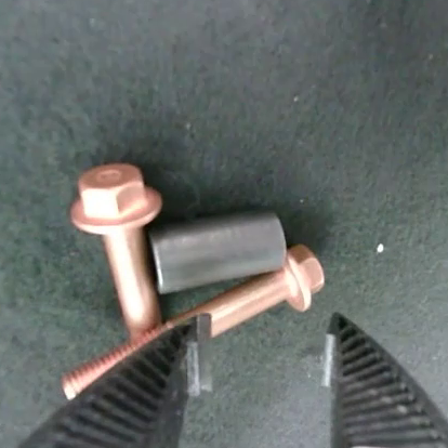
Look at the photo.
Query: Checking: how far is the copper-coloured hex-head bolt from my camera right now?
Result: That's 13.3 centimeters.
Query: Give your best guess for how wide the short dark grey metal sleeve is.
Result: Around 1.8 centimeters across.
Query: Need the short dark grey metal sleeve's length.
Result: My estimate is 3.8 centimeters.
